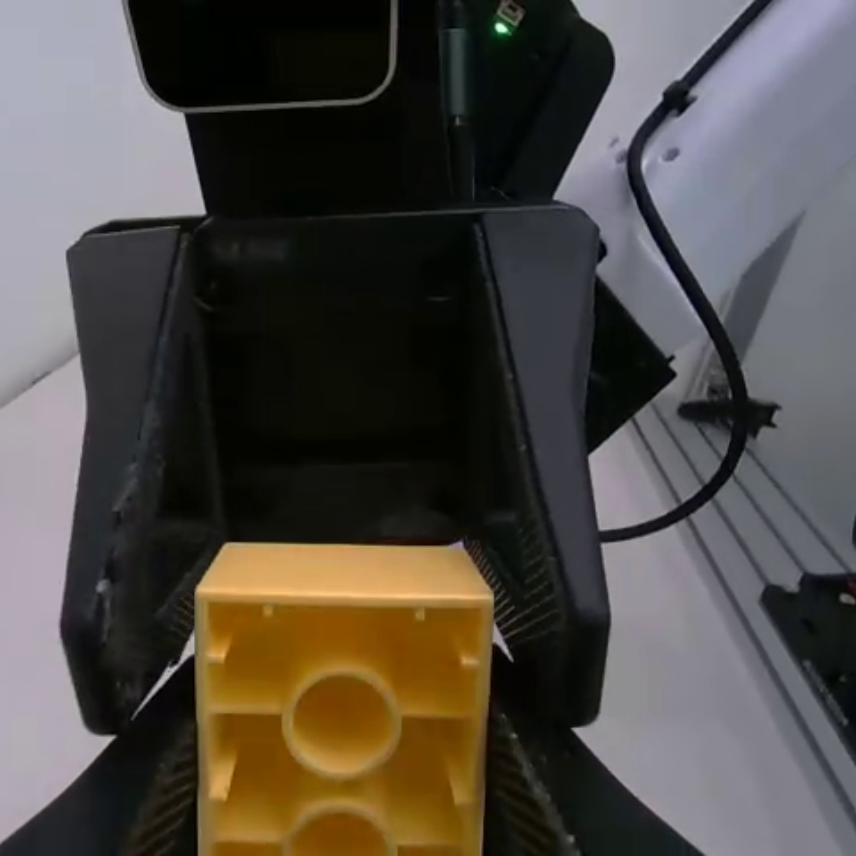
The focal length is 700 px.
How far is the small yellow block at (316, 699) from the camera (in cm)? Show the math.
Actual span: about 3.0 cm
Edges: (198, 699), (487, 699)
Span in the image = 487 - 198 = 289 px
Distance = focal length * actual span / span in the image = 700 * 3.0 / 289 = 7.3 cm
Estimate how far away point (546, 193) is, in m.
0.21
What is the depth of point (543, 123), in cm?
20.4
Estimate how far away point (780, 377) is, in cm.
83.3
